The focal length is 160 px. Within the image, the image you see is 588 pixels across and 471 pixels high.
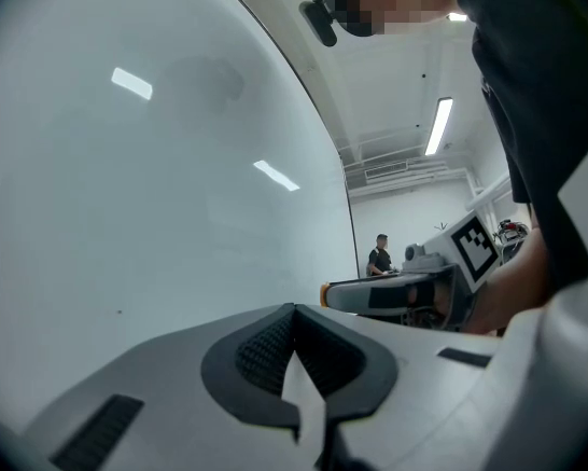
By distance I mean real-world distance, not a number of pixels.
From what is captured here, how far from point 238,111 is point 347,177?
14.017 ft

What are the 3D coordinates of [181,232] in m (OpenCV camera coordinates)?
(-0.073, -0.001, 0.093)

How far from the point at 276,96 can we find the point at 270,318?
1.082 feet

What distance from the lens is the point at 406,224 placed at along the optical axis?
3.36 meters

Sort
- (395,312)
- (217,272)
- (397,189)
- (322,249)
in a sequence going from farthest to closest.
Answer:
(397,189) > (322,249) > (395,312) > (217,272)

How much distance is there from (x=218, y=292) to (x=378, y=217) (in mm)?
4190

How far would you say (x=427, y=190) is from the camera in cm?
325.4

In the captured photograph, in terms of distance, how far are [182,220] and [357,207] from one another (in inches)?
169.01

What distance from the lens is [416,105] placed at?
188.9 centimetres

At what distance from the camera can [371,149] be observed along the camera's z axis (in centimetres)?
315.0

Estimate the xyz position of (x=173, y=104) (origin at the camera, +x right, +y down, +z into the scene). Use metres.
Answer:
(-0.092, -0.098, 0.084)

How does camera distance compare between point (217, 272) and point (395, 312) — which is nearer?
point (217, 272)

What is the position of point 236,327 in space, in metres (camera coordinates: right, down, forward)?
(-0.029, 0.047, 0.076)

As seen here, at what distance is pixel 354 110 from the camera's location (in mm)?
2215

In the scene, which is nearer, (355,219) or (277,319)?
(277,319)

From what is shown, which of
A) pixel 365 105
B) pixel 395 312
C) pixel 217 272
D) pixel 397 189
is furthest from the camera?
pixel 397 189

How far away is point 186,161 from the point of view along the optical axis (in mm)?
98

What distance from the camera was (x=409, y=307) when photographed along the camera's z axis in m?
0.14

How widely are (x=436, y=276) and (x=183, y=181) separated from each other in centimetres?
24.3

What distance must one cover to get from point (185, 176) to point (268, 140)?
13.9cm

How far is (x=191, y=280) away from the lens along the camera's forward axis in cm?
9.5

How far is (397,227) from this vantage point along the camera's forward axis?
343.9cm

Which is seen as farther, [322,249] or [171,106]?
[322,249]
